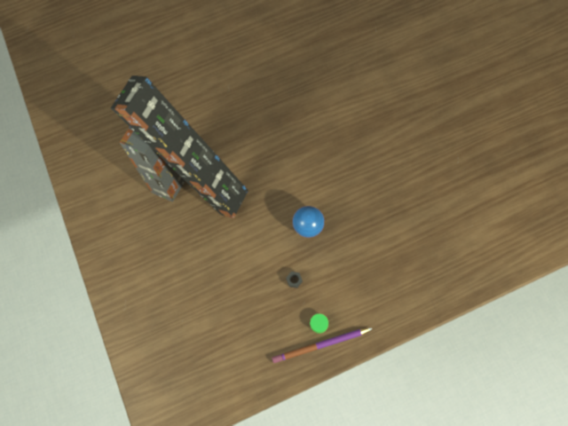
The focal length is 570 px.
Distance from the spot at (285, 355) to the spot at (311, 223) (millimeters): 174
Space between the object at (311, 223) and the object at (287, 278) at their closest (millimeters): 49
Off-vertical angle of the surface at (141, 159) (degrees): 0
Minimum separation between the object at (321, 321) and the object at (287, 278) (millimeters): 44
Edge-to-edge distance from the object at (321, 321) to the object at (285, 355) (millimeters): 11
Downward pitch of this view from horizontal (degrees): 69
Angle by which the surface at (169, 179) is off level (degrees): 90
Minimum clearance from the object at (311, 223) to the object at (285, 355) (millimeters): 135
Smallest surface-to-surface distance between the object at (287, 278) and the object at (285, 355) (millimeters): 77
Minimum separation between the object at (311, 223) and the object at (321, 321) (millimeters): 104
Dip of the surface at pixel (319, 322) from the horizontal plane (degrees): 0
